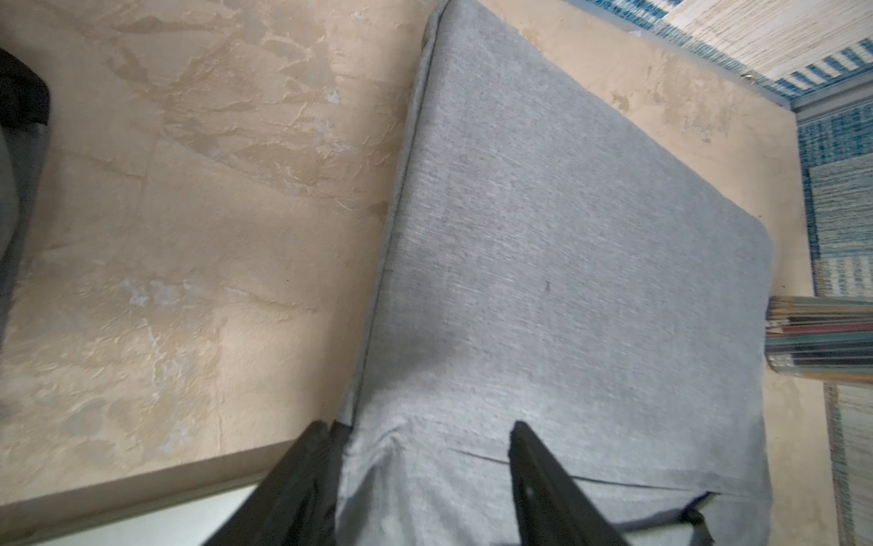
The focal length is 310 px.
remaining end effector advance to the bag at <566, 236>?
1: 15.9 cm
2: 9.1 cm
3: 27.6 cm
2: 9.1 cm

In the gripper's frame of reference, is the bag at <566, 236> up or down from the jaws' axis, and how much?
1: down: 2.7 cm
2: up: 2.7 cm
2: up: 2.7 cm

In order to align with the bag at <566, 236>, should the arm translate left or right?
1: right
2: left
1: right

